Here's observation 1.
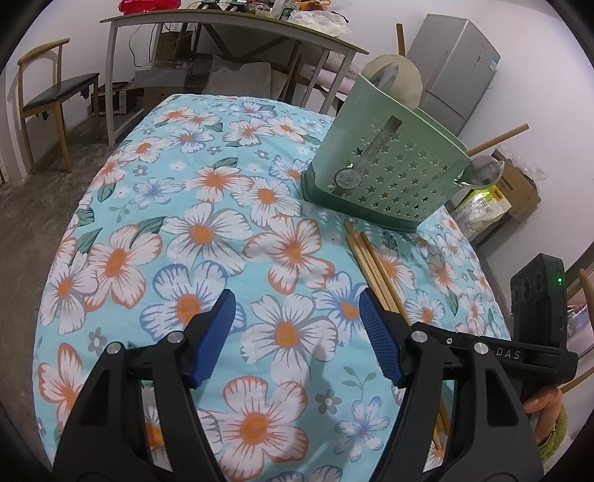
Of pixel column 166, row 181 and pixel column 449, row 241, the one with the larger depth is pixel column 449, row 241.
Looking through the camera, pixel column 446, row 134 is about 0.223 m away.
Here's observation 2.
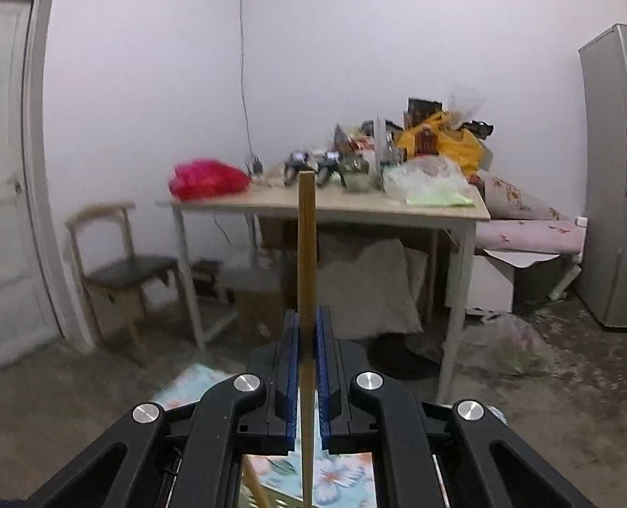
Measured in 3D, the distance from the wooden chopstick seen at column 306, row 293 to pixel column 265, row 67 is 2.576 m.
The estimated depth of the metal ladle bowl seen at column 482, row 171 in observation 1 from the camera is 0.192 m.
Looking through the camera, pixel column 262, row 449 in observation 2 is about 0.068 m away.
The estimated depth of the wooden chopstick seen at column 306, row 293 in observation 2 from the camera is 0.106 m.
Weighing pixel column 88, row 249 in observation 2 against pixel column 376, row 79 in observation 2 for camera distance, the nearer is pixel column 88, row 249 in observation 2.
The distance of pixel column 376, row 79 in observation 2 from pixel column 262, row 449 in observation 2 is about 2.249 m.
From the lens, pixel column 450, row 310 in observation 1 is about 0.218 m away.
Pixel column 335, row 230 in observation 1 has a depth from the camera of 0.224 m.
